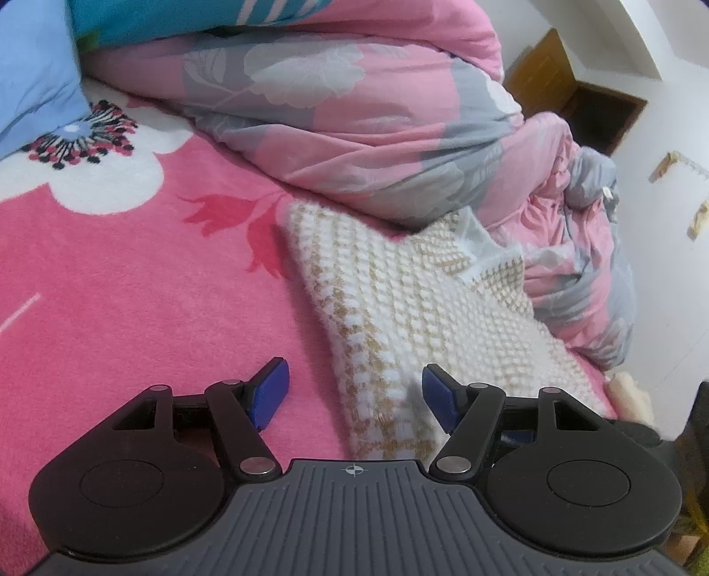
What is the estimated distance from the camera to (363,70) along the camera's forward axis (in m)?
0.280

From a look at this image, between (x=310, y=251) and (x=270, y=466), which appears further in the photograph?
(x=310, y=251)

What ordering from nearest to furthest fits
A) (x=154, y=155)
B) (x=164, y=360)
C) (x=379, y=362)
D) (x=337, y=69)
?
(x=164, y=360)
(x=379, y=362)
(x=154, y=155)
(x=337, y=69)

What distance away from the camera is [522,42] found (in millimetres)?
1753

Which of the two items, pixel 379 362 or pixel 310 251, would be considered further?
pixel 310 251

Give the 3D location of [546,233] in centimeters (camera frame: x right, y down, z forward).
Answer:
(33.5, -10.4, 50.8)

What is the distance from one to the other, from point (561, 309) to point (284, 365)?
517 millimetres

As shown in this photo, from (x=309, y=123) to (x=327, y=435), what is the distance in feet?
0.908

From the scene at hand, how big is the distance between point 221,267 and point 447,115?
302mm

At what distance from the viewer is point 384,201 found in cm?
33.8

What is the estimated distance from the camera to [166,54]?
8.55 inches

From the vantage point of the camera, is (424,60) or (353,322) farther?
(424,60)

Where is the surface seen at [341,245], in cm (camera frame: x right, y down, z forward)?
(-0.9, -3.2, 22.3)

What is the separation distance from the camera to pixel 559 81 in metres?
1.875

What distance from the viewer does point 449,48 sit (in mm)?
327

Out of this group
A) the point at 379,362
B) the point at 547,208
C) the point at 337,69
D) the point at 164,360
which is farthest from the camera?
the point at 547,208

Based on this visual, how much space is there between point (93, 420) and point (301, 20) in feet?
1.102

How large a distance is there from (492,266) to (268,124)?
294 millimetres

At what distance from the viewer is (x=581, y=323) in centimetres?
53.2

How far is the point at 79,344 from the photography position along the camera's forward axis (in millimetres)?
92

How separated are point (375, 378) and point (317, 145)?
0.236 m

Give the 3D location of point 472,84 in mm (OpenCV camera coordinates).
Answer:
(152, -272, 352)

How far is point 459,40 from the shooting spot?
0.321 meters
